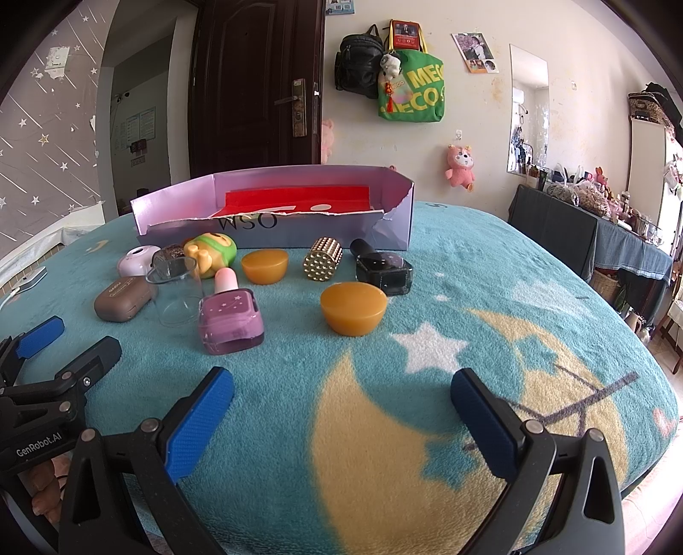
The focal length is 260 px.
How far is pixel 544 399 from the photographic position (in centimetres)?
9.2

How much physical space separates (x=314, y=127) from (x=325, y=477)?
1.08m

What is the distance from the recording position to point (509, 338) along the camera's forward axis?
5.23 inches

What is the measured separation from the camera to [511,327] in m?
0.14

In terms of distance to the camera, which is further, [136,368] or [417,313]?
[417,313]

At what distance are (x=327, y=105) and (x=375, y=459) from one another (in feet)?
4.57

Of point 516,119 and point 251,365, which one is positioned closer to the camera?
point 251,365

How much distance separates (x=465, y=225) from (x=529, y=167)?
129.3 cm

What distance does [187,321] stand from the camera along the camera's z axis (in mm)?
145

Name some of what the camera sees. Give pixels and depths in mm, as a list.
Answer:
- pink nail-polish bottle (231, 318): 121 mm
- gold studded cylinder (323, 258): 183 mm
- brown eye-shadow case (124, 299): 136 mm
- yellow-green toy (211, 252): 180 mm
- black bottle (384, 271): 164 mm
- open lilac box (384, 231): 229 mm

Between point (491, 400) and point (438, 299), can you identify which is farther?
point (438, 299)

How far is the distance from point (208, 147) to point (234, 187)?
1.00 meters

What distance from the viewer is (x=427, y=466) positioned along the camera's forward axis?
0.249ft

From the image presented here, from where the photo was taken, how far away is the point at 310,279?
194 mm

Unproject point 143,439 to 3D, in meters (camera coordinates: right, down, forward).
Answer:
(-0.059, 0.043, 0.052)

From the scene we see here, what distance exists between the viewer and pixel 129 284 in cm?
15.0

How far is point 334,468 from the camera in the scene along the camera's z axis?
7.7 centimetres

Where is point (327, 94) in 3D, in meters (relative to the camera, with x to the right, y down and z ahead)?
(-0.073, -0.991, 1.009)
